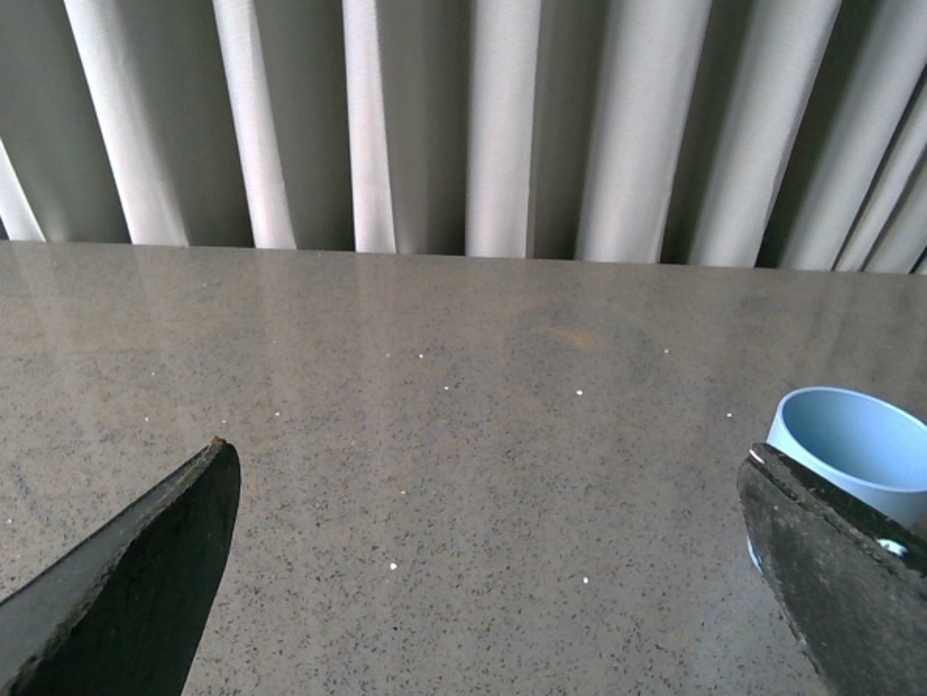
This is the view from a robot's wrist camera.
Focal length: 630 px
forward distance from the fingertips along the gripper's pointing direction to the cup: 188 mm
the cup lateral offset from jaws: right by 229 mm
